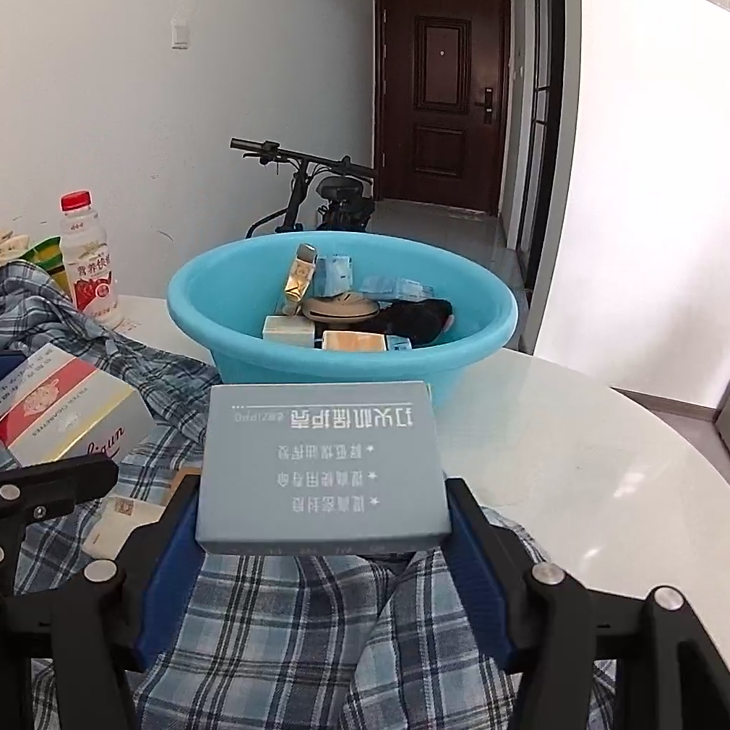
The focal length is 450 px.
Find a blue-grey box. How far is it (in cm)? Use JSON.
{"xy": [307, 467], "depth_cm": 10.8}
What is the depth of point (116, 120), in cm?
99.0
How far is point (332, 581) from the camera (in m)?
0.257
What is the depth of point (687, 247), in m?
1.122
